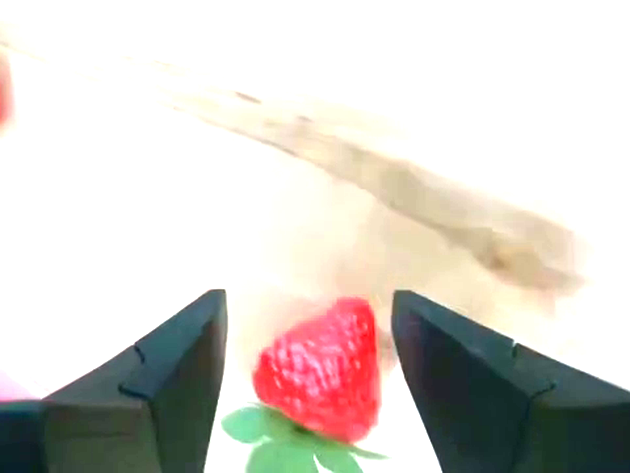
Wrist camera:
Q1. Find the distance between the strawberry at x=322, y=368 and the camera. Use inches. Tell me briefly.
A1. Approximately 3.8 in.

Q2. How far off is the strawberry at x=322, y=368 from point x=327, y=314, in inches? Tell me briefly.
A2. Best guess: 0.6 in.

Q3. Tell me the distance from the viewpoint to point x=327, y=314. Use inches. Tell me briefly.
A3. Somewhere near 4.3 in.

